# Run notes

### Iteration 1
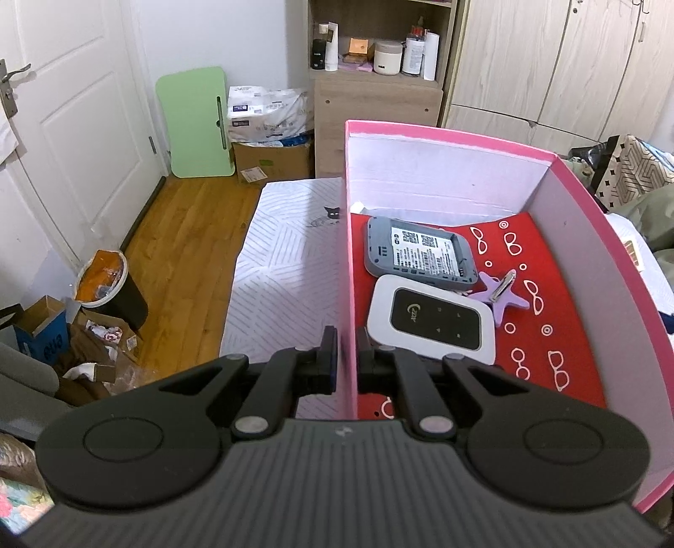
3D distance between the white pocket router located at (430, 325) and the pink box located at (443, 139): 15.0 cm.

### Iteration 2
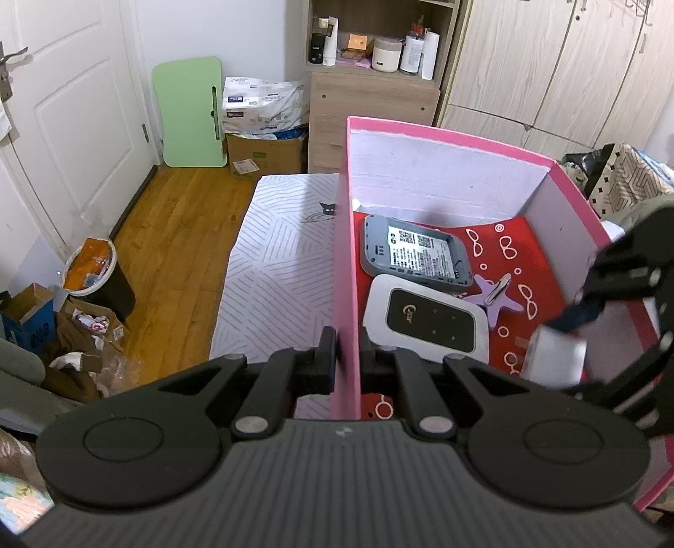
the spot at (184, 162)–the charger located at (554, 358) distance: 174.6 cm.
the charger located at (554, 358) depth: 17.4 cm.

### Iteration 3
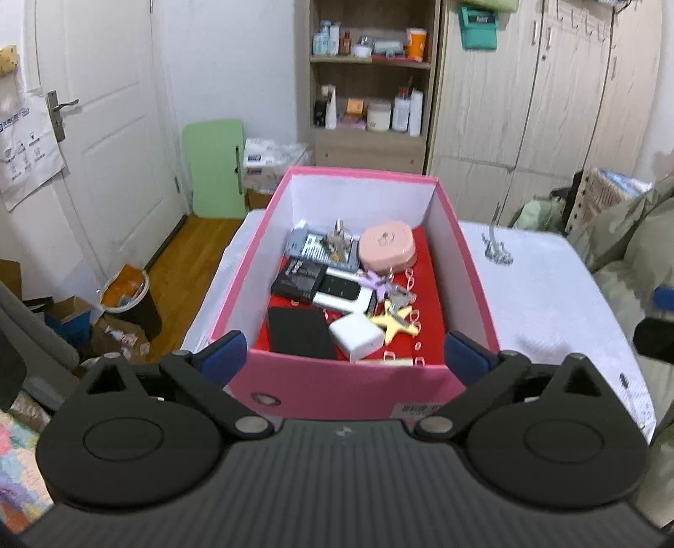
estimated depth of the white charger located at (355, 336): 30.5 cm.
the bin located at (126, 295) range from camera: 97.4 cm.
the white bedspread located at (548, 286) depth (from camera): 41.1 cm.
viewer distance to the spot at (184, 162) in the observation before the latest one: 147.4 cm.
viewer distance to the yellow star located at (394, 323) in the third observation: 32.9 cm.
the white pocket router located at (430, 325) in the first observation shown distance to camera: 20.9 cm.
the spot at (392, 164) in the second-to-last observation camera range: 25.7 cm.
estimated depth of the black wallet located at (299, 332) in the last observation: 30.8 cm.
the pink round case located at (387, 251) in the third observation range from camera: 38.8 cm.
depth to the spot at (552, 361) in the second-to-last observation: 17.3 cm.
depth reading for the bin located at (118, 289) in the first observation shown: 79.6 cm.
